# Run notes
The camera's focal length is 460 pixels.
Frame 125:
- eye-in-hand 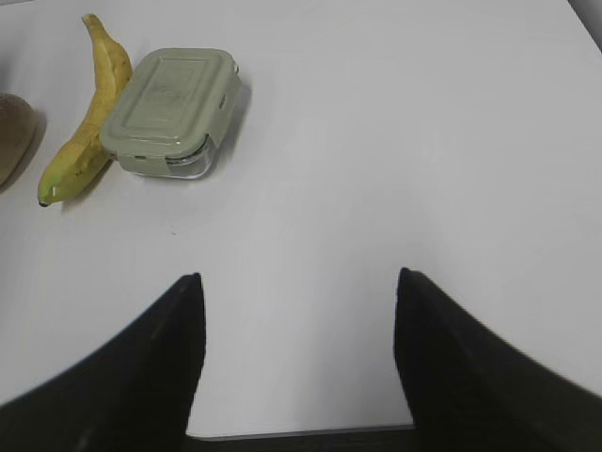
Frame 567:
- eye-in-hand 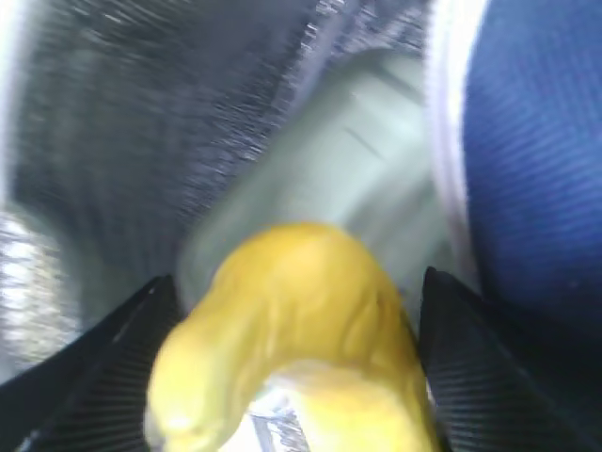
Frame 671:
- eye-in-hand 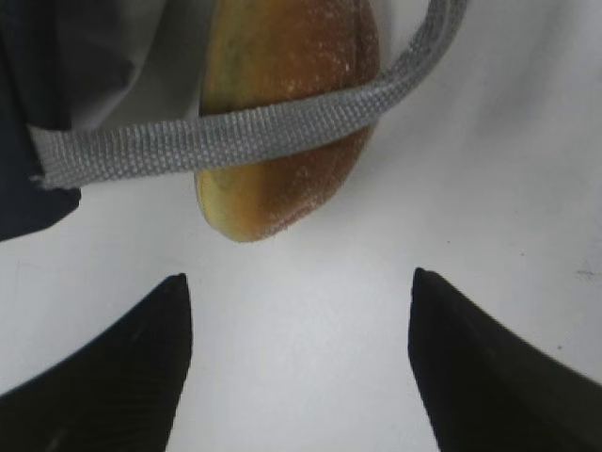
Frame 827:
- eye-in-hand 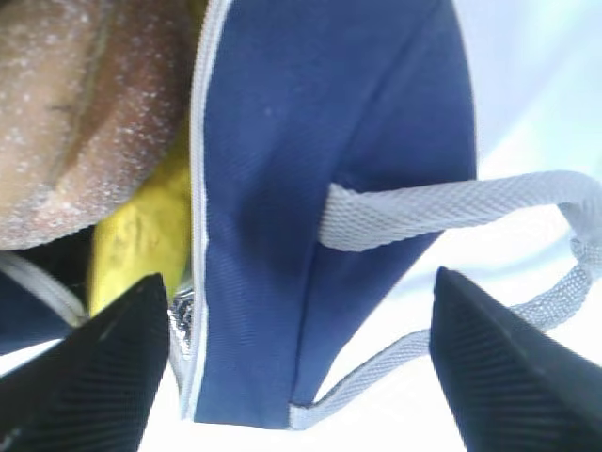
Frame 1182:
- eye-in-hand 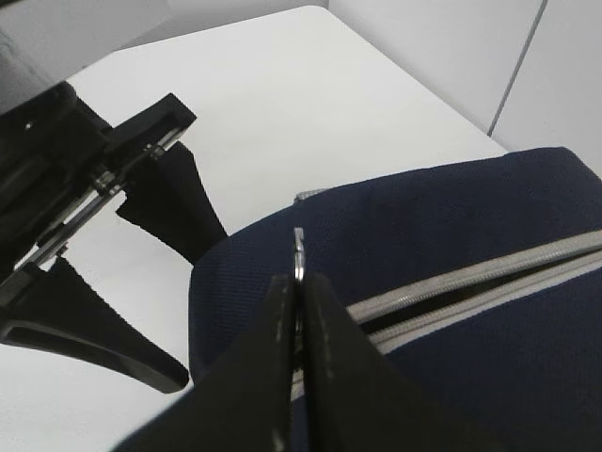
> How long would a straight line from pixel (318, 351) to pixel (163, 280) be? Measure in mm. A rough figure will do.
377
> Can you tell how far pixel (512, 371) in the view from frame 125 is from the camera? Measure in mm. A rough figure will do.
75
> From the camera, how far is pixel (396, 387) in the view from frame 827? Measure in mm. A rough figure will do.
273
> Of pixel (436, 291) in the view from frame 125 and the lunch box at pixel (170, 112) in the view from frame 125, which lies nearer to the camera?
pixel (436, 291) in the view from frame 125
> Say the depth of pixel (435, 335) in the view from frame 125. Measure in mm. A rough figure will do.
90
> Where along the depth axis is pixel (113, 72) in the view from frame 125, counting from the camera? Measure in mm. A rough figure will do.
472
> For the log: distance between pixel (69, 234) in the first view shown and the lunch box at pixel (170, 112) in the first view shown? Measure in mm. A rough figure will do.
146
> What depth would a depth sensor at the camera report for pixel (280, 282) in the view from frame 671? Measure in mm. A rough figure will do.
222
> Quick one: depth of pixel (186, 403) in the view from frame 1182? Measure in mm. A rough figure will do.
67
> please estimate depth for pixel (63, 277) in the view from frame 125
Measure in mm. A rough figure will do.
401
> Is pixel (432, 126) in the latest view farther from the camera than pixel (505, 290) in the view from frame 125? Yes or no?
yes
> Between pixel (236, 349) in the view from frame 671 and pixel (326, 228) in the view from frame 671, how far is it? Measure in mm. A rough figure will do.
76
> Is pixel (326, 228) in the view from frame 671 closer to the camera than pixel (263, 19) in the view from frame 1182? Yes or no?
yes
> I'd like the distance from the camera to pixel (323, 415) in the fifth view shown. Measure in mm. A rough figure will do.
63
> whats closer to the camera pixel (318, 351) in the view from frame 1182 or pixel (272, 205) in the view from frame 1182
pixel (318, 351) in the view from frame 1182
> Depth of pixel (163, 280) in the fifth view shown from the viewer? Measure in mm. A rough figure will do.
432
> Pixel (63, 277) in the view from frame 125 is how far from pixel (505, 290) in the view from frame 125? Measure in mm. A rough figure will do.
363
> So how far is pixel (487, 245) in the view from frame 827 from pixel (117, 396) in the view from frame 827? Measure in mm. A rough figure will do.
207
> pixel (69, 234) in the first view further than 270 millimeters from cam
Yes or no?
yes
